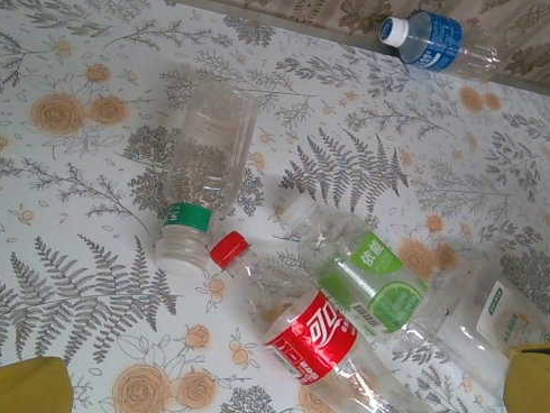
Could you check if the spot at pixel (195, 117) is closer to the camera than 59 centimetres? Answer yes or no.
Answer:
Yes.
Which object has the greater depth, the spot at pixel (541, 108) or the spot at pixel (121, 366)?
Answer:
The spot at pixel (541, 108).
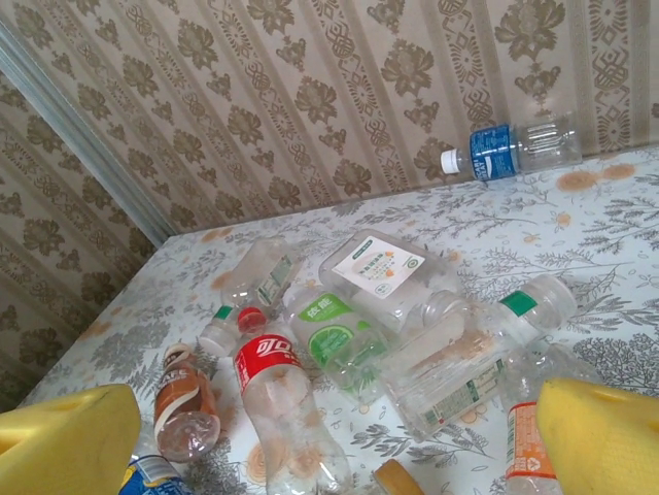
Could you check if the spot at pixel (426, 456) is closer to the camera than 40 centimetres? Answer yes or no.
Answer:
Yes.
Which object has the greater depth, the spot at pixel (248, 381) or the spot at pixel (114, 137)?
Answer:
The spot at pixel (114, 137).
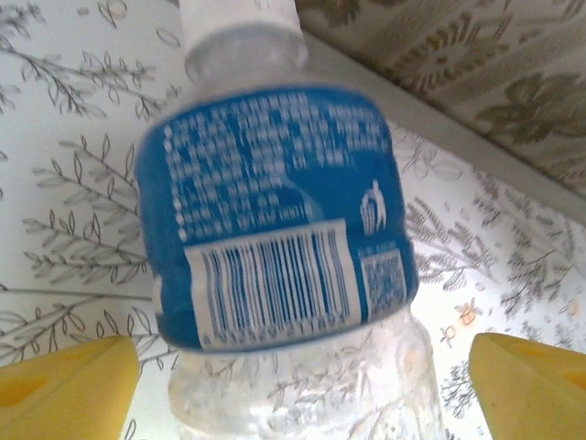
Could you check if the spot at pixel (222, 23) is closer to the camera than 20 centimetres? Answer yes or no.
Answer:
Yes.
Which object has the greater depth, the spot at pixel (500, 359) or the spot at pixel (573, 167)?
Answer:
The spot at pixel (573, 167).
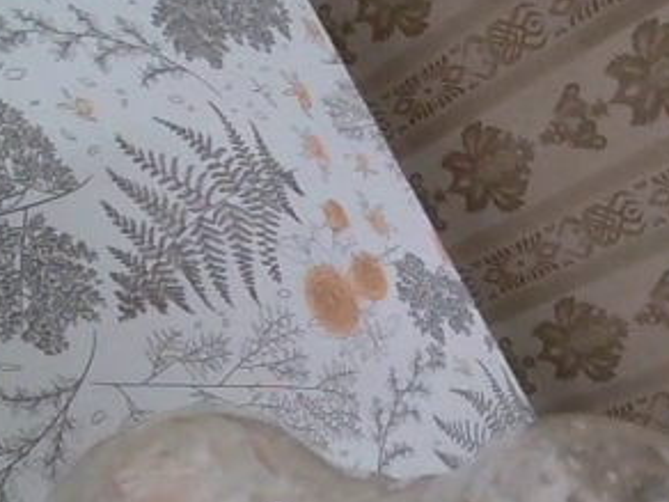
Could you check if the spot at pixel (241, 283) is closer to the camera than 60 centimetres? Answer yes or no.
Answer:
Yes.
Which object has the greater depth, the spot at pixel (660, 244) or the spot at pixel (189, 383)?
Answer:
The spot at pixel (660, 244).
